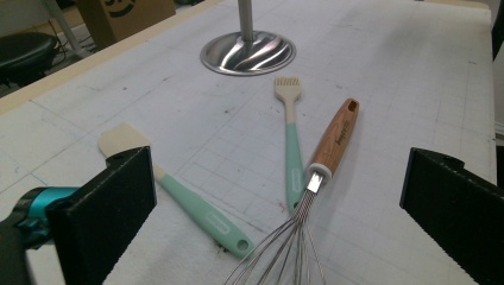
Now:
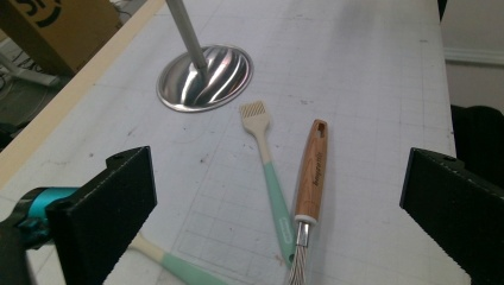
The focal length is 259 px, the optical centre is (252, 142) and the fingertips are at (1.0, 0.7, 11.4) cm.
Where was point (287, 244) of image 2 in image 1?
[294, 192]
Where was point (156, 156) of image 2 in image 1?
[184, 100]
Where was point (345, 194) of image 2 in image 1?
[366, 165]
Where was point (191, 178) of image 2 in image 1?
[212, 123]
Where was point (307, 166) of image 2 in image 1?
[331, 129]
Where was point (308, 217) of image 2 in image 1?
[324, 167]
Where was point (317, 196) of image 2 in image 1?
[338, 154]
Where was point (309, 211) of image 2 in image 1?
[326, 162]
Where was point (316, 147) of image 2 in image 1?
[345, 116]
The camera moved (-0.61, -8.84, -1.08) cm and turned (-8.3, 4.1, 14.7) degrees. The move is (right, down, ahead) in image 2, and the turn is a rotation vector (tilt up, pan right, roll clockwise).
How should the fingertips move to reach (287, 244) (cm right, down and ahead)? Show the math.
Same point in image 1: (294, 192)
Lens distortion: small
Without the rotation = (294, 192) rotated by (8.3, -4.1, -14.7) degrees = (281, 144)
Disparity in y = 144 - 244 = -100 px
Pixels from centre = 144 - 142 = 2 px
Depth = (focal length * move down - pixels from centre * move ahead) / disparity = (259 * (-8.84) - 2 * (-1.08)) / (-100) = (-2289.56 - (-2.16)) / (-100) = -2287.4 / (-100) = 22.9 cm
Right of the camera = (x - centre x) * depth / focal length = (287 - 252) * 22.9 / 259 = 3.1 cm
Down from the camera = (y - centre y) * depth / focal length = (244 - 142) * 22.9 / 259 = 9.0 cm
From the fingertips = (right, down, depth) - fingertips = (3.1, 9.0, 22.9) - (1.0, 0.7, 11.4) = (2.1, 8.3, 11.5) cm
If I closed now, would that point be between the fingertips? no
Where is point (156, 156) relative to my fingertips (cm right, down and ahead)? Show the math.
Same point in image 1: (184, 100)
Lens distortion: small
Without the rotation = (184, 100) rotated by (8.3, -4.1, -14.7) degrees = (148, 82)
Disparity in y = 82 - 156 = -74 px
Pixels from centre = 82 - 142 = -60 px
Depth = (focal length * move down - pixels from centre * move ahead) / disparity = (259 * (-8.84) - (-60) * (-1.08)) / (-74) = (-2289.56 - 64.8) / (-74) = -2354.36 / (-74) = 31.8 cm
Right of the camera = (x - centre x) * depth / focal length = (156 - 252) * 31.8 / 259 = -11.8 cm
Down from the camera = (y - centre y) * depth / focal length = (156 - 142) * 31.8 / 259 = 1.7 cm
From the fingertips = (right, down, depth) - fingertips = (-11.8, 1.7, 31.8) - (1.0, 0.7, 11.4) = (-12.8, 1.0, 20.4) cm
If I closed now, would that point be between the fingertips? no
